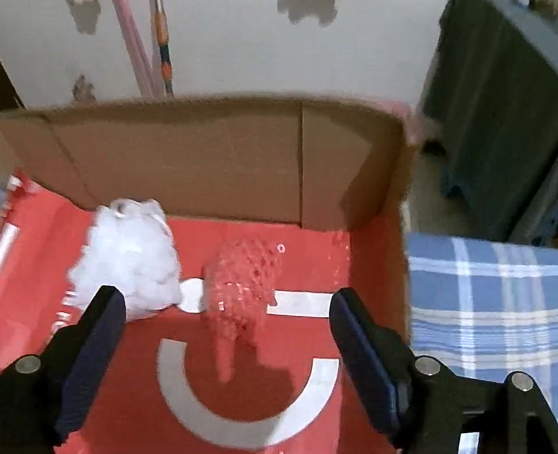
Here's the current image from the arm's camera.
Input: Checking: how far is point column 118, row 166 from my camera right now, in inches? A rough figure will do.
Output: Approximately 11 in.
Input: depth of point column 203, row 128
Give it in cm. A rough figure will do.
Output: Approximately 24 cm.
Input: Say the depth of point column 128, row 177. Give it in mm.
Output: Approximately 293 mm.
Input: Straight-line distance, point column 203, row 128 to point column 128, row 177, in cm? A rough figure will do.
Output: Approximately 10 cm.
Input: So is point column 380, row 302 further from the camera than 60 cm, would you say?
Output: Nope.
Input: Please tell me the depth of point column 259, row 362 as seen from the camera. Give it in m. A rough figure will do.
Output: Approximately 0.26 m.
